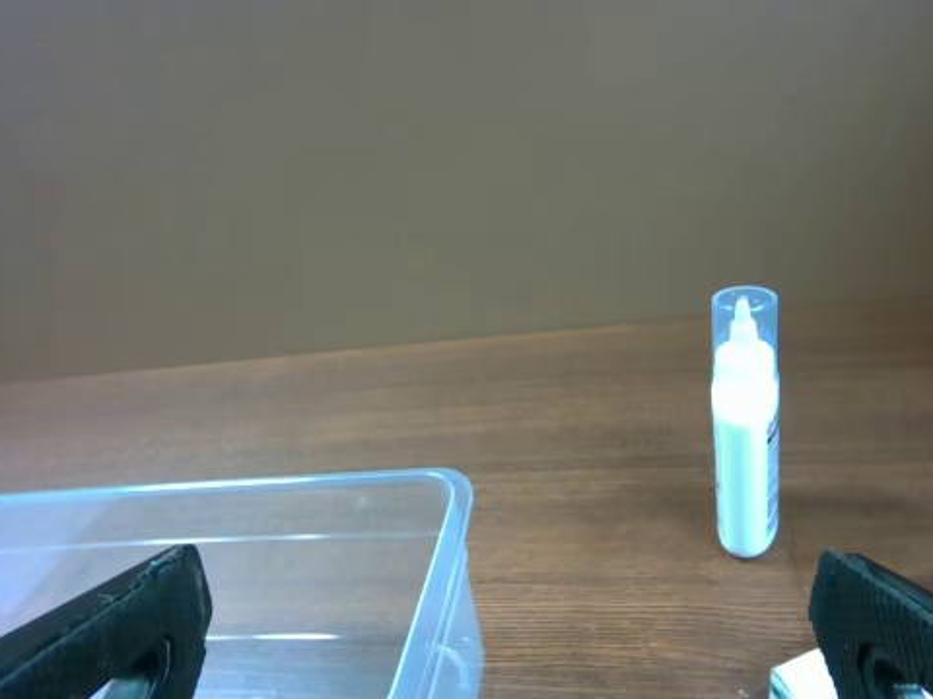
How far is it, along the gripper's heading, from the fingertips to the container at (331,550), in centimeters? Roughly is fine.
Roughly 16 cm

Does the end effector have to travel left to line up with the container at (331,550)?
Yes

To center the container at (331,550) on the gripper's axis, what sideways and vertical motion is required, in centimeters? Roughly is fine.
Left: 10 cm, down: 14 cm

